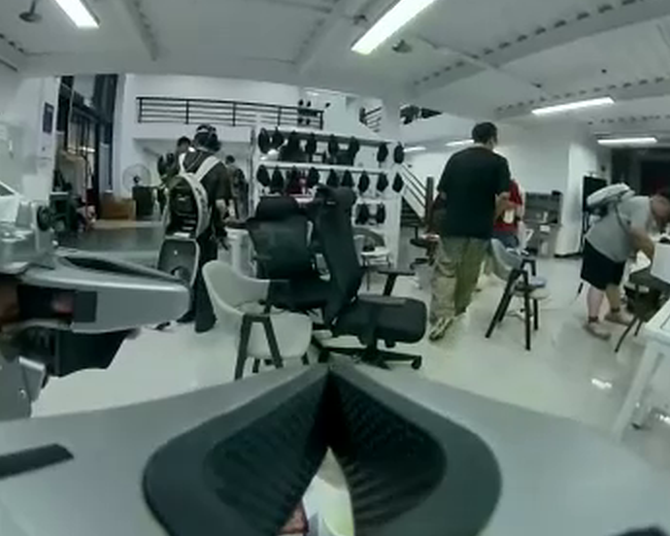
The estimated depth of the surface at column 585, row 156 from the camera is 4.1 m.
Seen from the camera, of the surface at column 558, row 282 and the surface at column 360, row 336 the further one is the surface at column 558, row 282.
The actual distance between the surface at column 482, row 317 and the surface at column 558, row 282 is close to 1.9 m.
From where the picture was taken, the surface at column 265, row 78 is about 3.4 m away.
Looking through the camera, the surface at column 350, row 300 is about 1.9 m away.
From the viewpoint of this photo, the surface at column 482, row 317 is 2.7 m away.
